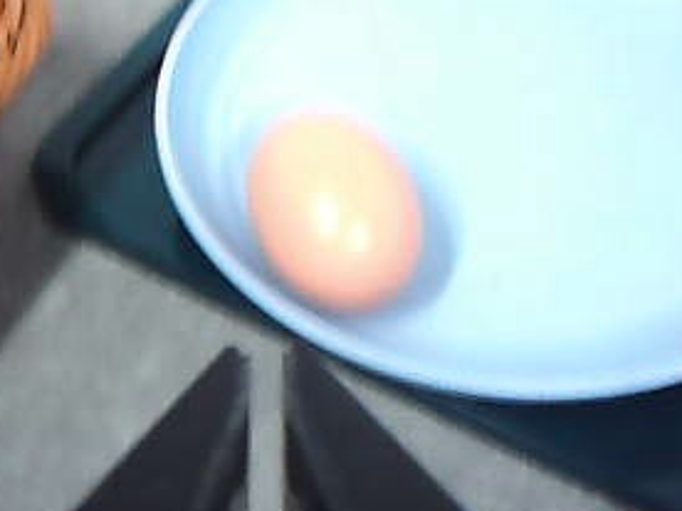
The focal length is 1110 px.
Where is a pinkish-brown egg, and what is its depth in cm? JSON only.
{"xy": [334, 201], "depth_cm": 28.2}
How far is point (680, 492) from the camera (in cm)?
26.1
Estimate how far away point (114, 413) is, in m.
0.29
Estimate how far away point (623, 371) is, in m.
0.26
